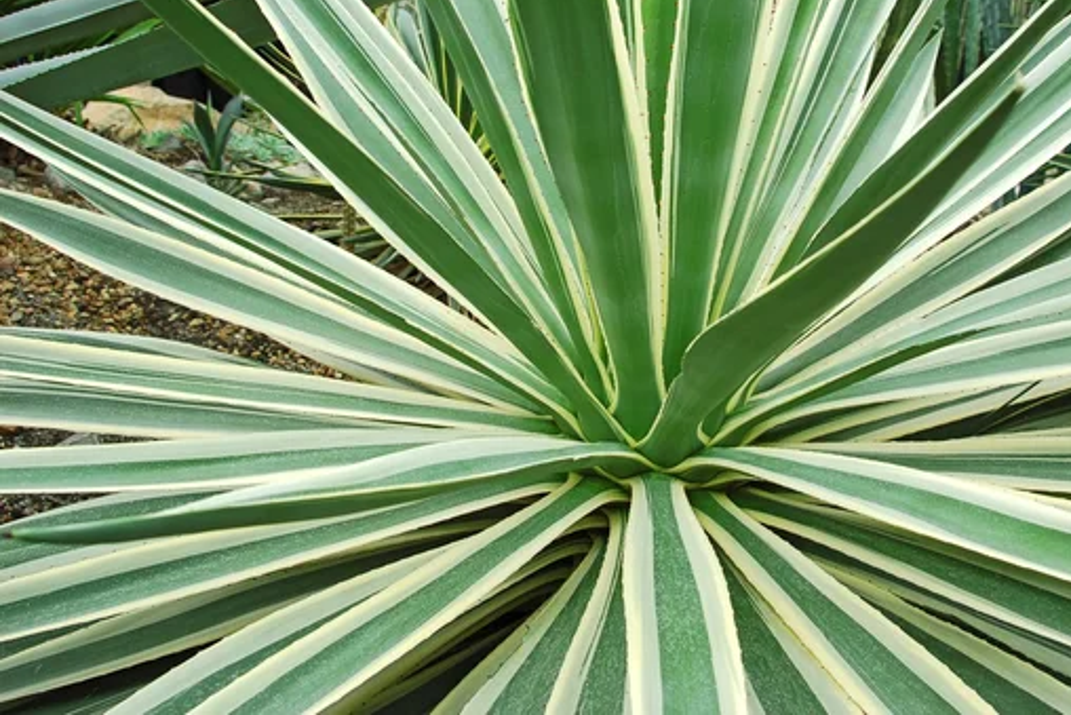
I want to know how far the leaf with white stripe near (365, 488) is from the camera.
1.83 m
How wide is the leaf with white stripe near (365, 488) where the fingers would close on it?
0.06 m
